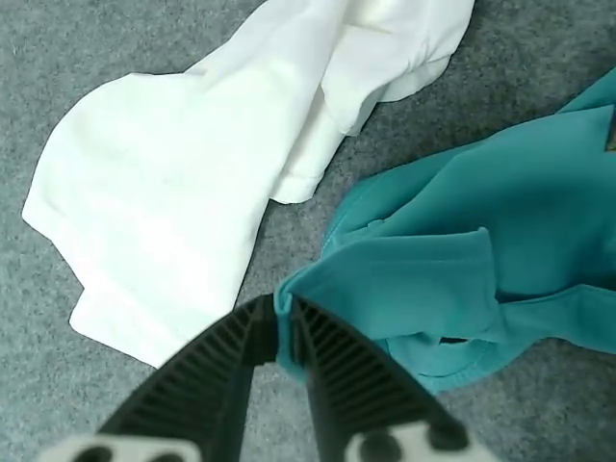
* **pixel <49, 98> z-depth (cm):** 30
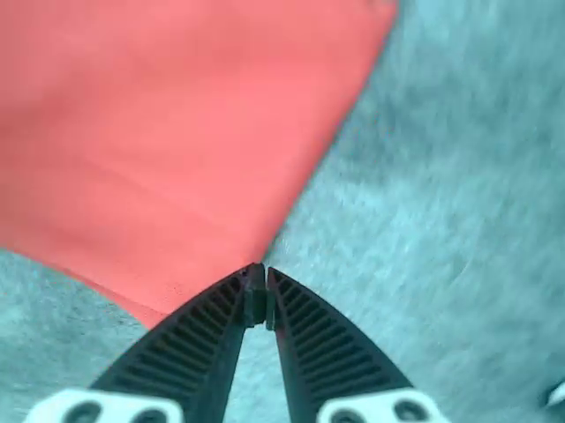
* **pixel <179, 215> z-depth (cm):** 18
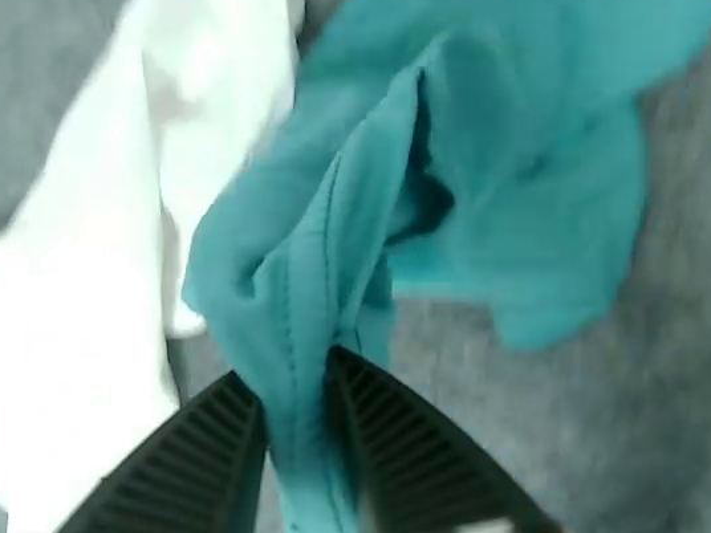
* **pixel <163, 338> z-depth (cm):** 26
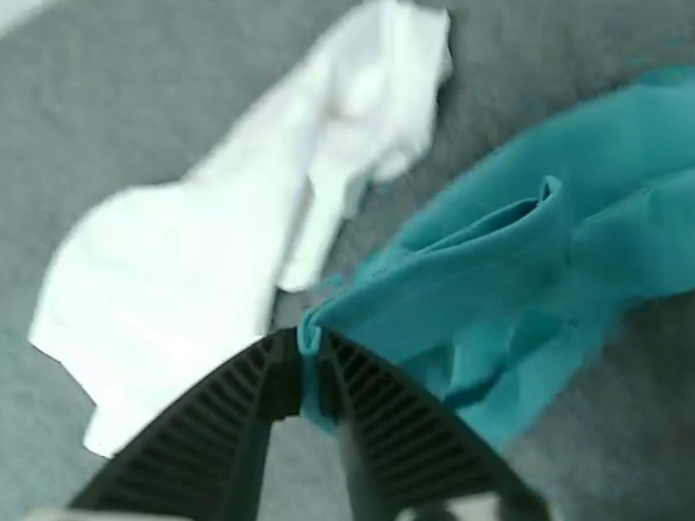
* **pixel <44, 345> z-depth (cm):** 36
